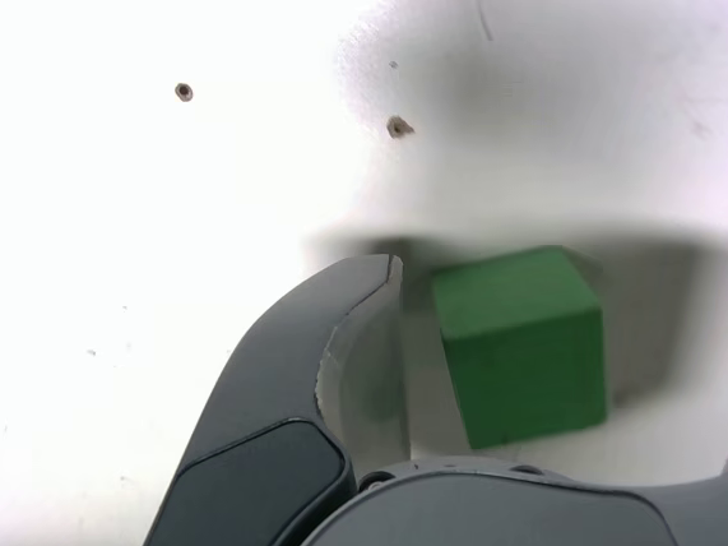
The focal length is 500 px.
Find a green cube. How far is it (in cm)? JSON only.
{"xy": [519, 315], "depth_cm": 12.7}
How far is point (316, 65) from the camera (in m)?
0.126
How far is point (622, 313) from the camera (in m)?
0.163
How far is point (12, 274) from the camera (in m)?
0.156
